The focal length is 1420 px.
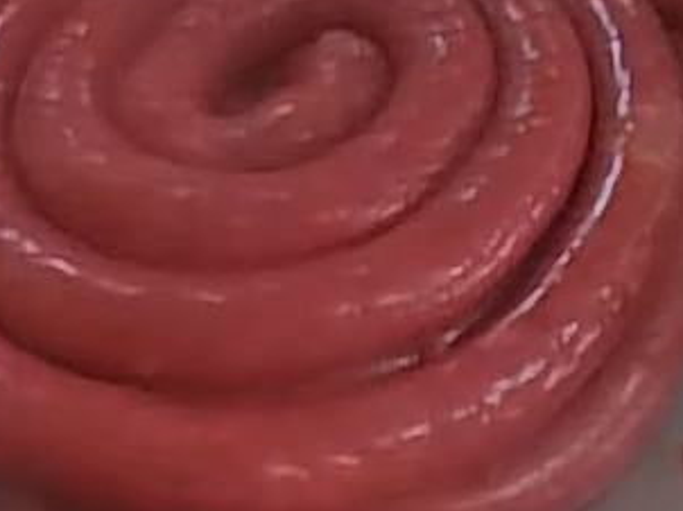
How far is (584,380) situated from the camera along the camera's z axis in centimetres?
49.5

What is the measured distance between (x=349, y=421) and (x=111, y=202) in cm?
10.9

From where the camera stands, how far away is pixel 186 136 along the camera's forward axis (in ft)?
1.67

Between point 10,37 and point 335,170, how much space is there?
5.87 inches

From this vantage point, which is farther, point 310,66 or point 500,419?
point 310,66

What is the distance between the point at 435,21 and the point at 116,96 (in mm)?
124

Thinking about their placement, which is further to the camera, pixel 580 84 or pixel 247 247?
pixel 580 84

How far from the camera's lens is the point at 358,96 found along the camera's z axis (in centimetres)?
53.5

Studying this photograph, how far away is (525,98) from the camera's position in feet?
1.72

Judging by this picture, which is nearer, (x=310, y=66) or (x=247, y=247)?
(x=247, y=247)

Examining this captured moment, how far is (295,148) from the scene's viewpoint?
1.691 feet

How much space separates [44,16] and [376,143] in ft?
0.48

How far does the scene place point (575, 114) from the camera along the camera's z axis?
0.53 metres

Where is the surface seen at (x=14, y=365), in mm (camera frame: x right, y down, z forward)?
(-105, 35, 472)

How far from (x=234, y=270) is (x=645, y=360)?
150 mm

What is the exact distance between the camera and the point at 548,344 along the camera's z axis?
487 millimetres

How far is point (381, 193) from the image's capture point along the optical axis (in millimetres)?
497

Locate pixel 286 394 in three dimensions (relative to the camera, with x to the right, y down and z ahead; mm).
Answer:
(-18, 45, 469)

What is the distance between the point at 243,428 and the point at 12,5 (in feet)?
0.68

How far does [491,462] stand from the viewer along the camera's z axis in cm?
48.5

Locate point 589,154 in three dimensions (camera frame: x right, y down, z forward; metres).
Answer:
(0.091, -0.037, 0.518)
